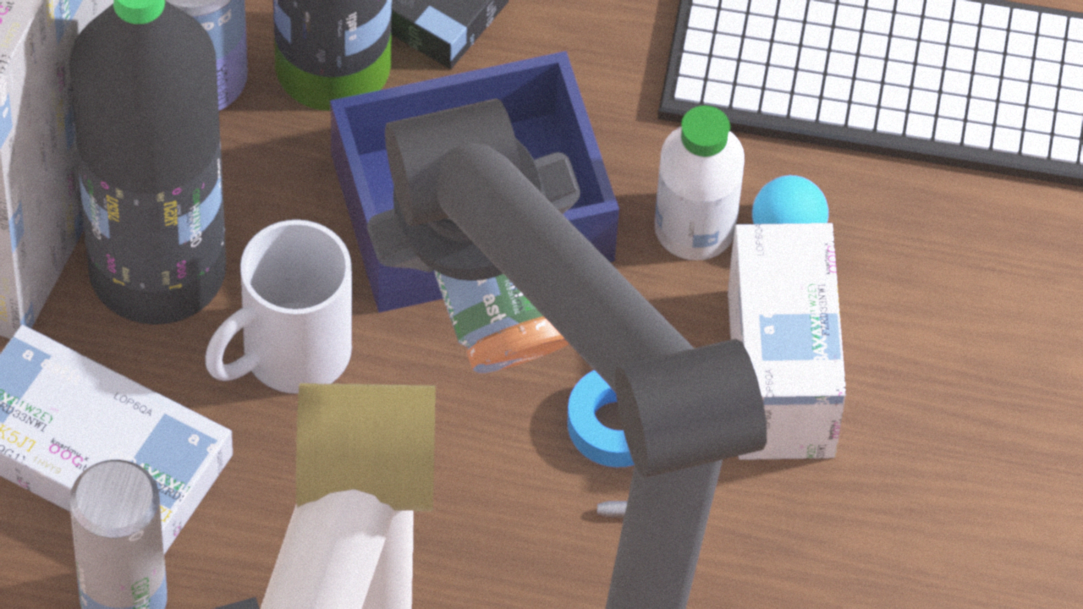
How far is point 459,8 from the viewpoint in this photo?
325.1cm

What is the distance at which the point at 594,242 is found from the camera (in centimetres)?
316.1

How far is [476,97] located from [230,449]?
0.290 m

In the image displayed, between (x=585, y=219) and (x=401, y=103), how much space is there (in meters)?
0.148

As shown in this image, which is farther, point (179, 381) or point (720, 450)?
point (179, 381)

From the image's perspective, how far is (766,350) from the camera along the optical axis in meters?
3.064

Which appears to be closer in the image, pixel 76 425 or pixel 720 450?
pixel 720 450

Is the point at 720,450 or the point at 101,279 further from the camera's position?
the point at 101,279

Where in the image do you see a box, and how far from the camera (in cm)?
(790, 333), 307.1 cm

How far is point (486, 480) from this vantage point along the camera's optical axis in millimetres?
3102

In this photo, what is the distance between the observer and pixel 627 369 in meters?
2.399

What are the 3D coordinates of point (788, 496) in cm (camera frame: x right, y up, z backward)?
(15.4, -12.0, -310.3)

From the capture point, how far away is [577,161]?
320.1 centimetres

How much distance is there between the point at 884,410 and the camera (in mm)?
3137

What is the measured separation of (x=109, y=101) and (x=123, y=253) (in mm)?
161

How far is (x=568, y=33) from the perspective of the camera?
3279mm

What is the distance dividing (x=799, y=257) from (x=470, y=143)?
1.791ft

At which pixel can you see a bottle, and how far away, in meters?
[699,186], 3.119 meters

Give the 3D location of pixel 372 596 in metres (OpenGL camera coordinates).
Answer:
(-0.091, -0.157, -2.674)
